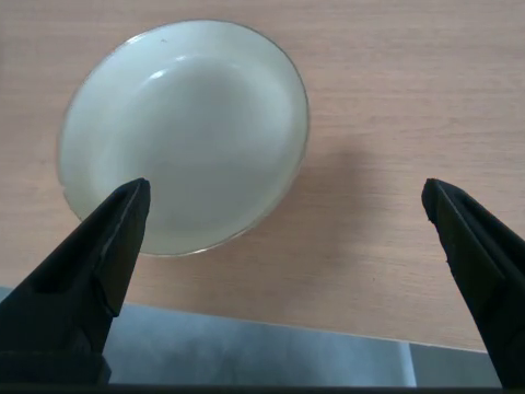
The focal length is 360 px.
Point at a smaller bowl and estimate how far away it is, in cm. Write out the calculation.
Pixel: (187, 119)
Endpoints: (85, 80), (286, 188)
Size in pixels = sqrt((286 - 85)^2 + (188 - 80)^2) = 228 px
Real size: about 12.8 cm
Depth = focal length * real size / size in pixels = 360 * 12.8 / 228 = 20.2 cm
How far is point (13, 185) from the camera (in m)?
0.218
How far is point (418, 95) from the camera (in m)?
0.209
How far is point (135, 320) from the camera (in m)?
0.184
